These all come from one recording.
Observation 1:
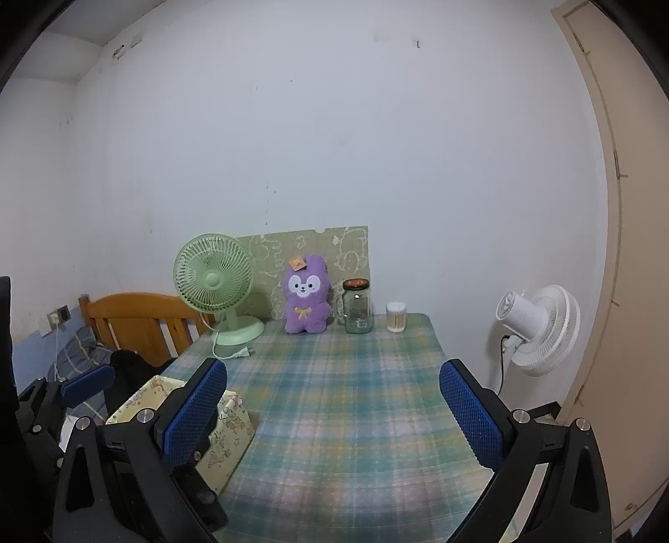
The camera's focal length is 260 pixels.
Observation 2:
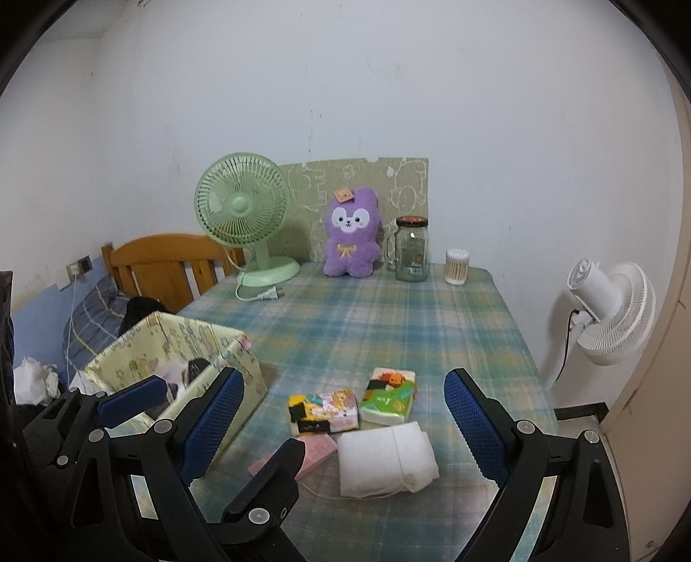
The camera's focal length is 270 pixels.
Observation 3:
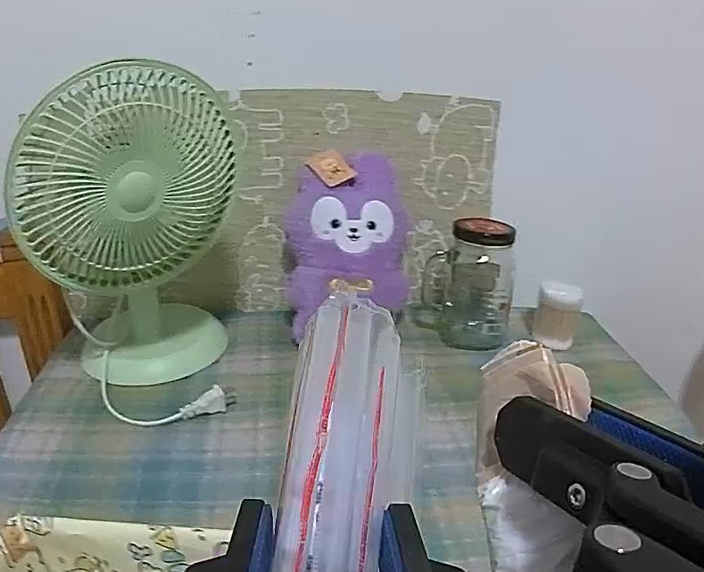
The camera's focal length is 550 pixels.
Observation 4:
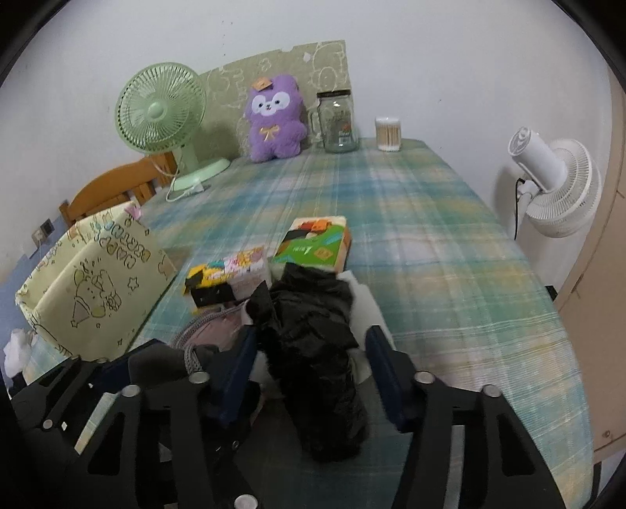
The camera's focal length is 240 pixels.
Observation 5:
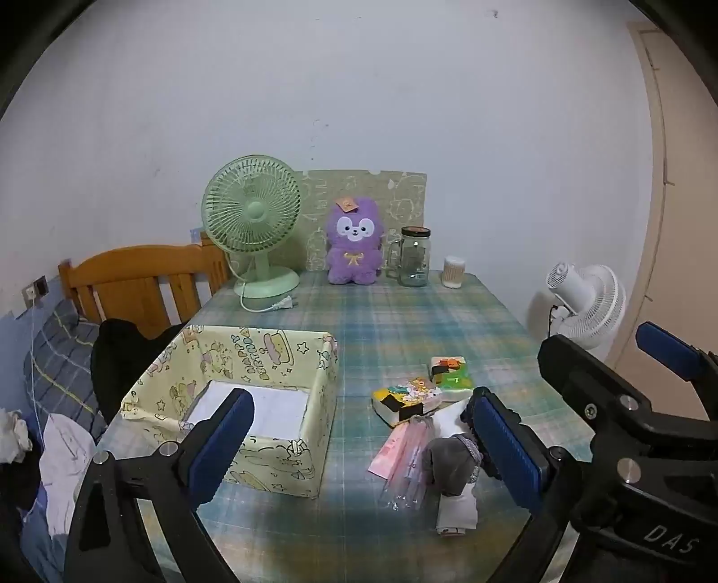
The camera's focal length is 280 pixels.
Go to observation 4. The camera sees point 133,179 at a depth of 64.2 centimeters.
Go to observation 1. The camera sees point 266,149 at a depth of 67.7 centimeters.
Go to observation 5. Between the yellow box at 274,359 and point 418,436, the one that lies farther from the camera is the yellow box at 274,359.
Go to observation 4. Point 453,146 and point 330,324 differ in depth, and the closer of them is point 330,324.
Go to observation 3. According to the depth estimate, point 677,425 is 49.0 centimeters from the camera.
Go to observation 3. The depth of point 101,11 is 54.4 centimeters.
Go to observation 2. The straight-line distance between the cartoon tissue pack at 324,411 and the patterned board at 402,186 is 55.3 centimeters.
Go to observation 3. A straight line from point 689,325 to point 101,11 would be 96.7 centimeters long.
